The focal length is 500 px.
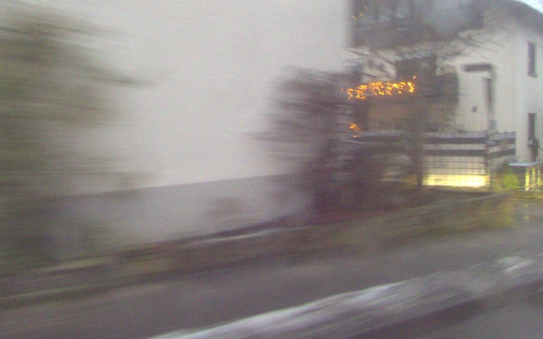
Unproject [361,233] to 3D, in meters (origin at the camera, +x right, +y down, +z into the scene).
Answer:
(1.35, 0.93, 7.70)

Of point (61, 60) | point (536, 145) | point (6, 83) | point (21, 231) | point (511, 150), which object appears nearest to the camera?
point (6, 83)

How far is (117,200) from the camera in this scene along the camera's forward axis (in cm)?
570

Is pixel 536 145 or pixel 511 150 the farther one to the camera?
pixel 536 145

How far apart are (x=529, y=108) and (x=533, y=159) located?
2.53 meters

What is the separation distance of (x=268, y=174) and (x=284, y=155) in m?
0.38

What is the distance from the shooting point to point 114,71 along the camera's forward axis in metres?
5.40

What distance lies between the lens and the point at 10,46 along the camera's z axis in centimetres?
438

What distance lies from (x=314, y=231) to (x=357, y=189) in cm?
153

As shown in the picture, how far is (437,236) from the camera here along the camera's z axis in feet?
28.1

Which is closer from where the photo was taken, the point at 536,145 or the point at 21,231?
the point at 21,231

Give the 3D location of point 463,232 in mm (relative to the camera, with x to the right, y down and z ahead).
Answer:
(3416, 1077, 9180)

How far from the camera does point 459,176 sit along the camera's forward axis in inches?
684

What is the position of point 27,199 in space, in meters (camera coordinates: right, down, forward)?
(-2.41, 0.29, 4.73)

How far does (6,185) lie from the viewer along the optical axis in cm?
472

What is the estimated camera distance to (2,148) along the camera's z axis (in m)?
4.48

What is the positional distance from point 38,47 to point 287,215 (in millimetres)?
4473

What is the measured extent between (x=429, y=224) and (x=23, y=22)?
277 inches

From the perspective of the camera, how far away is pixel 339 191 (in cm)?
836

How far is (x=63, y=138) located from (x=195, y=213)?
207 centimetres

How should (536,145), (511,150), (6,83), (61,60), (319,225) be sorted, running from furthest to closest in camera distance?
(536,145)
(511,150)
(319,225)
(61,60)
(6,83)

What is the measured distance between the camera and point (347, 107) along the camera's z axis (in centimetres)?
923

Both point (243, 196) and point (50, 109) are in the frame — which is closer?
point (50, 109)
